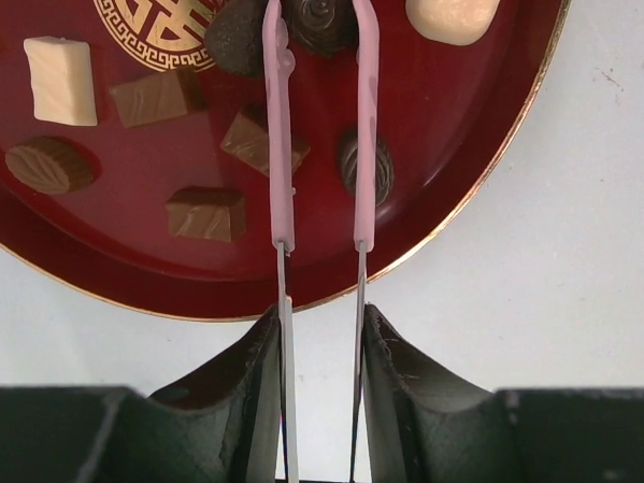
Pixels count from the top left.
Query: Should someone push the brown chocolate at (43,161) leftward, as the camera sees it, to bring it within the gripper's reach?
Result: No.
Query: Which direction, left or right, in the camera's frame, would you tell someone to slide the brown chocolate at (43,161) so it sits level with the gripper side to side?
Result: Right.
